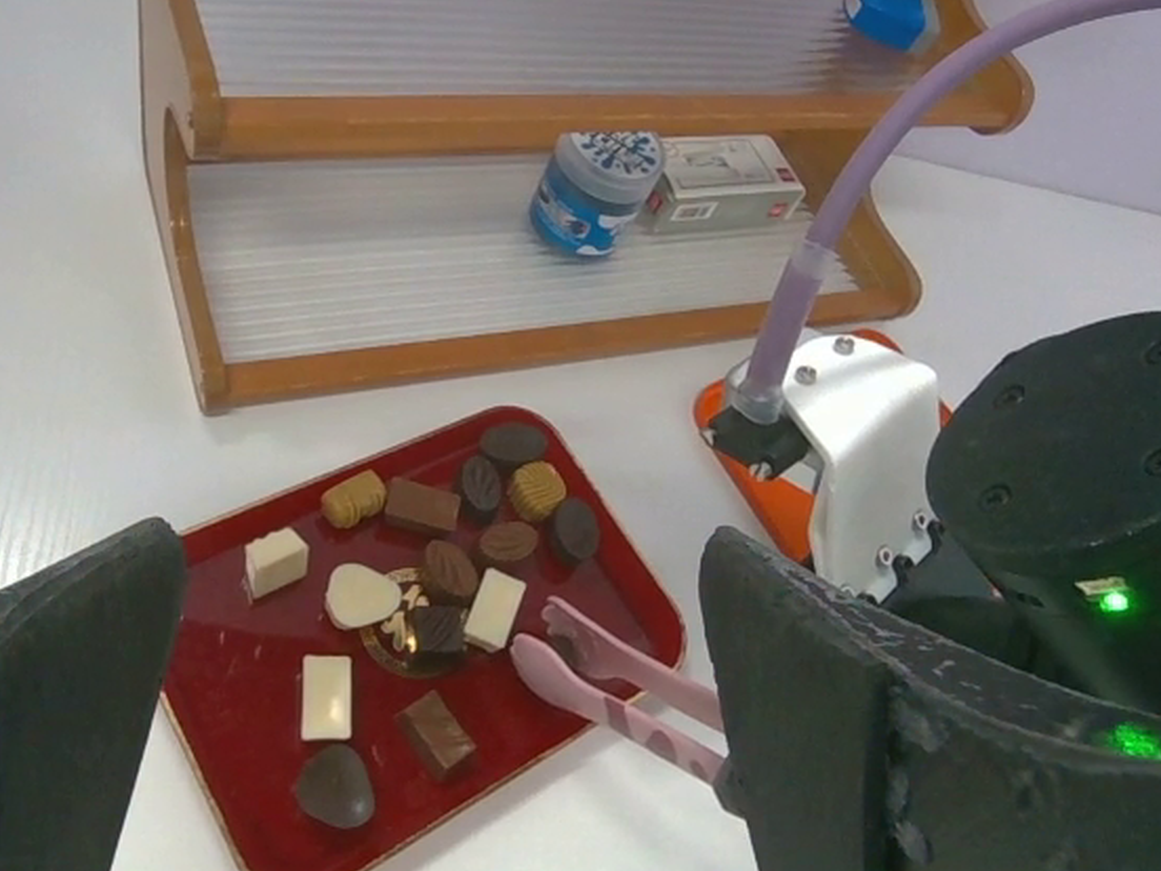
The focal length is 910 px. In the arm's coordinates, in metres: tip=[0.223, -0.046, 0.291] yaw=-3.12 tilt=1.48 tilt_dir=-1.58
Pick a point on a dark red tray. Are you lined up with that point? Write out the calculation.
Dark red tray: pixel (245, 642)
Where the gripper would land if it went straight down: (269, 830)
Error right in the picture ≈ -0.021 m
Error up in the picture ≈ 0.078 m
Picture right, in the arm's axes = (cos(yaw), sin(yaw)) = (cos(-3.12), sin(-3.12)) = (-1.000, -0.022)
Picture up, in the arm's axes = (-sin(yaw), cos(yaw)) = (0.022, -1.000)
Move = error right × picture right + error up × picture up = -0.021 × (-1.000, -0.022) + 0.078 × (0.022, -1.000) = (0.023, -0.078) m
Target = tip + move = (0.223, -0.046) + (0.023, -0.078) = (0.246, -0.124) m
Length of the move = √(0.023² + (-0.078)²) = 0.081 m
Lined up (within 0.02 m)? 0.081 ≥ 0.02, so no
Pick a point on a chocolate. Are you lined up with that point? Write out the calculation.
Chocolate: pixel (442, 743)
Where the gripper would land if it went straight down: (269, 830)
Error right in the picture ≈ 0.069 m
Error up in the picture ≈ 0.038 m
Picture right, in the arm's axes = (cos(yaw), sin(yaw)) = (cos(-3.12), sin(-3.12)) = (-1.000, -0.022)
Picture up, in the arm's axes = (-sin(yaw), cos(yaw)) = (0.022, -1.000)
Move = error right × picture right + error up × picture up = 0.069 × (-1.000, -0.022) + 0.038 × (0.022, -1.000) = (-0.068, -0.040) m
Target = tip + move = (0.223, -0.046) + (-0.068, -0.040) = (0.155, -0.086) m
Length of the move = √((-0.068)² + (-0.040)²) = 0.079 m
Lined up (within 0.02 m)? 0.079 ≥ 0.02, so no
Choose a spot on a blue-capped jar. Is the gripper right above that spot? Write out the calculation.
Blue-capped jar: pixel (604, 165)
Where the gripper would land if it went straight down: (269, 830)
Error right in the picture ≈ 0.137 m
Error up in the picture ≈ 0.350 m
Picture right, in the arm's axes = (cos(yaw), sin(yaw)) = (cos(-3.12), sin(-3.12)) = (-1.000, -0.022)
Picture up, in the arm's axes = (-sin(yaw), cos(yaw)) = (0.022, -1.000)
Move = error right × picture right + error up × picture up = 0.137 × (-1.000, -0.022) + 0.350 × (0.022, -1.000) = (-0.129, -0.353) m
Target = tip + move = (0.223, -0.046) + (-0.129, -0.353) = (0.094, -0.399) m
Length of the move = √((-0.129)² + (-0.353)²) = 0.376 m
Lined up (within 0.02 m)? 0.376 ≥ 0.02, so no
